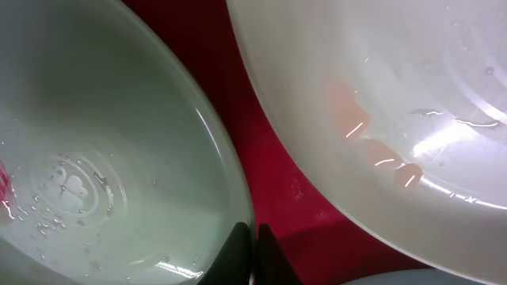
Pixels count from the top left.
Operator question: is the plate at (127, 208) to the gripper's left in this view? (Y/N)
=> Y
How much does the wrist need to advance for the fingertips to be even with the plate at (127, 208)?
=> 2.5 cm
